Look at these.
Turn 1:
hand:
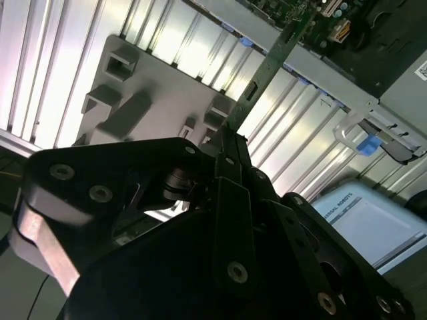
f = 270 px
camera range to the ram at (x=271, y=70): 0.158 m.
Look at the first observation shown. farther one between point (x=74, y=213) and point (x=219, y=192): Point (x=219, y=192).
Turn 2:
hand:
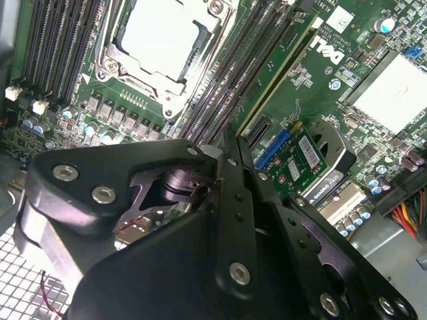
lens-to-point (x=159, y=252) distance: 0.068 m.
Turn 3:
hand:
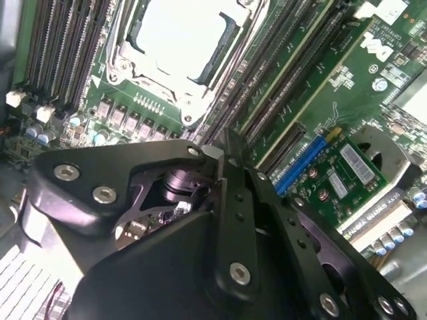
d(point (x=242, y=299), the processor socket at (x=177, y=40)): 0.140 m.
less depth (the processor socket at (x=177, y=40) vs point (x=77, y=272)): Point (x=77, y=272).
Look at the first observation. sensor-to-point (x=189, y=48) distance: 0.364 m.
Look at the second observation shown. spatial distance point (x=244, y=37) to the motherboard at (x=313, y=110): 0.075 m.
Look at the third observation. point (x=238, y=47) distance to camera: 0.157 m.
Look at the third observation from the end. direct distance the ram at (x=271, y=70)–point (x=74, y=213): 0.133 m.
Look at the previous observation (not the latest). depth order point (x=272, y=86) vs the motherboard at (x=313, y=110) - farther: The motherboard at (x=313, y=110).
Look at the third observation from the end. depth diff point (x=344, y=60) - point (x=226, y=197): 0.208 m.
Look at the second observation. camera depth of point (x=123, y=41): 0.177 m.
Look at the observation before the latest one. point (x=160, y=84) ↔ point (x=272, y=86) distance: 0.080 m.
